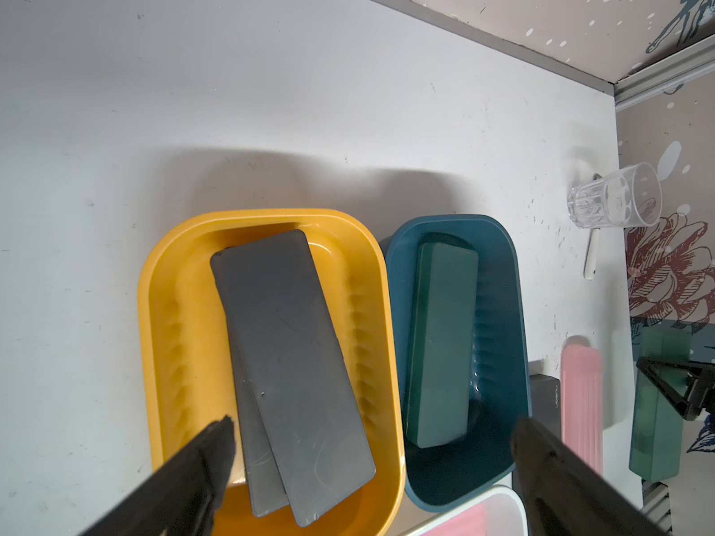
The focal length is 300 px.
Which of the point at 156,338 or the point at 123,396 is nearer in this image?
the point at 156,338

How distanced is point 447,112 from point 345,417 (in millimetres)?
339

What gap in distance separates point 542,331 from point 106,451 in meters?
0.489

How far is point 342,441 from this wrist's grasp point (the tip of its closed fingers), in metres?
0.155

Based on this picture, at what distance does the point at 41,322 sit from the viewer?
0.214 m

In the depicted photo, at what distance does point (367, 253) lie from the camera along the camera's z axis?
246mm

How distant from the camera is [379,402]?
0.849ft

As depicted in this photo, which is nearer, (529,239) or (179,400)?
(179,400)

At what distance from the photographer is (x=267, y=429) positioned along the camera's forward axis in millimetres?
212

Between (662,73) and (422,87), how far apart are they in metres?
0.520

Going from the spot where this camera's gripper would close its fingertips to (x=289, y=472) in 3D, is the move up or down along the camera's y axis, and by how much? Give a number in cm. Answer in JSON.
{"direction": "down", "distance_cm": 8.5}

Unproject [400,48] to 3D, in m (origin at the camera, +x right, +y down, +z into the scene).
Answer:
(0.050, -0.237, 0.340)

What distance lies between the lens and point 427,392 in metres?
0.305

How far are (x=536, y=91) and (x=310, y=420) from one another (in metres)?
0.515

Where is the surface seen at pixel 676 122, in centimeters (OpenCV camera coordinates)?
(58.1, -24.9, 50.8)

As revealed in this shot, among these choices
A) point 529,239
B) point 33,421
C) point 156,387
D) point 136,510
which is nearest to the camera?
point 136,510

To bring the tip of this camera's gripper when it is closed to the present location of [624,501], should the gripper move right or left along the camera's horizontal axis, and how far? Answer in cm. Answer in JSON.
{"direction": "right", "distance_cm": 5.0}

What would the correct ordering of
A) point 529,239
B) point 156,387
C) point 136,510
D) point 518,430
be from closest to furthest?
point 136,510 < point 518,430 < point 156,387 < point 529,239

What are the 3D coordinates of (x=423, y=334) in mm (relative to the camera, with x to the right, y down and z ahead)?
(69, 64, 307)

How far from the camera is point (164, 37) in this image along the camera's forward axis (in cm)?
24.8

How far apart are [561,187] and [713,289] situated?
332 millimetres

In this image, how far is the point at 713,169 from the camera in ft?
1.544

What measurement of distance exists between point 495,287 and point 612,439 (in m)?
0.401

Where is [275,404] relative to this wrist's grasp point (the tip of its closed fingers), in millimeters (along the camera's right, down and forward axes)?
(-62, 40, 118)

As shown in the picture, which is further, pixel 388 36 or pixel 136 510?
pixel 388 36

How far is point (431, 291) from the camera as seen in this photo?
309 millimetres

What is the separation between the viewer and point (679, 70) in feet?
1.607
